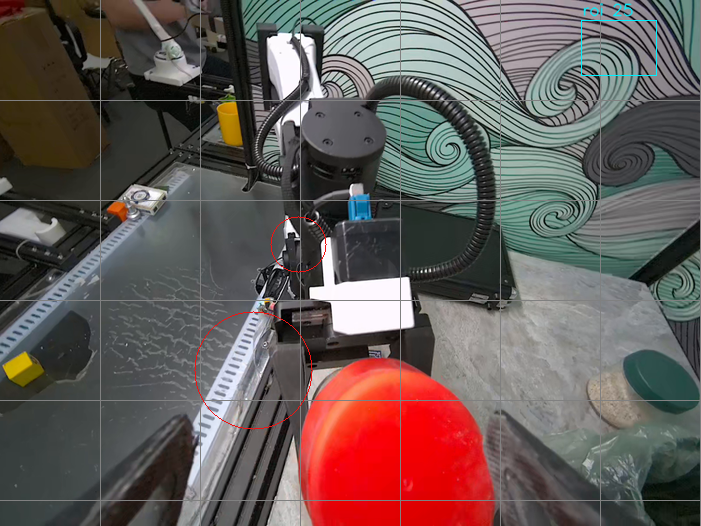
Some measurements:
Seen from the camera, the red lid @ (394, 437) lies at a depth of 9.5 cm.
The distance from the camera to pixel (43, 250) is 56.6 cm.
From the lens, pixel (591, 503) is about 6.4 cm away.
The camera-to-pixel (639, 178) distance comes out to 60.1 cm.
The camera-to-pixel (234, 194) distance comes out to 76.7 cm.
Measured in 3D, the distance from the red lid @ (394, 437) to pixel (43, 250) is 80.0 cm.
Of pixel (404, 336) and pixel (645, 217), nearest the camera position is pixel (404, 336).
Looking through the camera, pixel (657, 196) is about 61.6 cm away.
